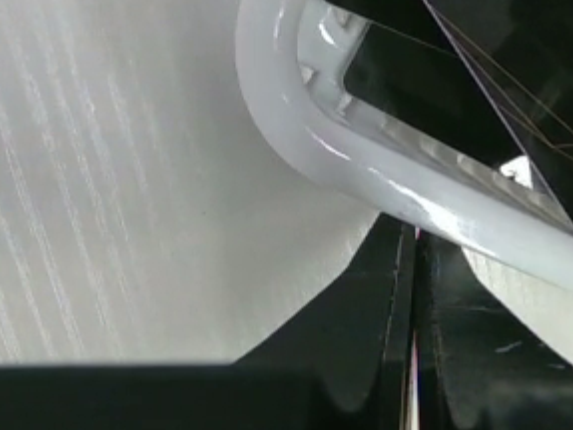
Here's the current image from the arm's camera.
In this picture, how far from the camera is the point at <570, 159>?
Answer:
Approx. 5 inches.
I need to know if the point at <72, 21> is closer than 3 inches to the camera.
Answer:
Nope.
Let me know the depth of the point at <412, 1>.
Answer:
Approx. 5 inches.
